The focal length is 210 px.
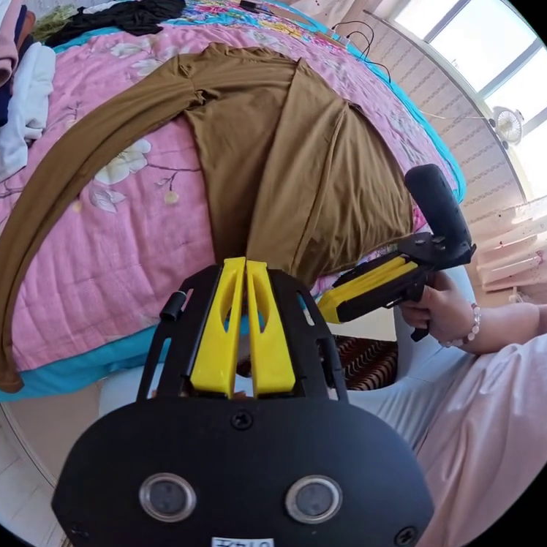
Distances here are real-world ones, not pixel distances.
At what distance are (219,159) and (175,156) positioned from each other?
6.0 cm

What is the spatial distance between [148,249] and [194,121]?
0.656 feet

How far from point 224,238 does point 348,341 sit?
44.8cm

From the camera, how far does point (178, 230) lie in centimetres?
21.1

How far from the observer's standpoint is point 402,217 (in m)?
0.402

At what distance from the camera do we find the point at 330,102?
1.212 ft

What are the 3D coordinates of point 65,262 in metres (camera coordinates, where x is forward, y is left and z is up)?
(0.152, 0.228, 0.007)

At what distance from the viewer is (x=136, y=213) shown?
194mm

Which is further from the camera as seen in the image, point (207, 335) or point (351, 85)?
point (351, 85)

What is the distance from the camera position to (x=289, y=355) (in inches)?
2.88

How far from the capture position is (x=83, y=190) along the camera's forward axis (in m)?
0.167

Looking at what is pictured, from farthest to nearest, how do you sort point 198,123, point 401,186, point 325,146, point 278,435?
point 401,186 > point 325,146 > point 198,123 > point 278,435

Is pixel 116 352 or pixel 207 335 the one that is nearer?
pixel 207 335

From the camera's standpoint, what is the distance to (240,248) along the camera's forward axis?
23.7 cm

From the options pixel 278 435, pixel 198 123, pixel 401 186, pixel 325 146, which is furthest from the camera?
pixel 401 186

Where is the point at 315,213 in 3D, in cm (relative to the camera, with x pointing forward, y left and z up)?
(27.6, -6.0, 8.1)

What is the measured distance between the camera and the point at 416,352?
319mm

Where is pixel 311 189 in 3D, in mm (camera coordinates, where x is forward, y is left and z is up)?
(284, -58, 121)

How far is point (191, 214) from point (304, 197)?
0.155 meters

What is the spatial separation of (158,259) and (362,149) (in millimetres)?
433

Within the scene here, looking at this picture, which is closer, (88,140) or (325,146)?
(88,140)

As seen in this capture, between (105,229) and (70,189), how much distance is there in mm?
82

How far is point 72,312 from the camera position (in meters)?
0.153
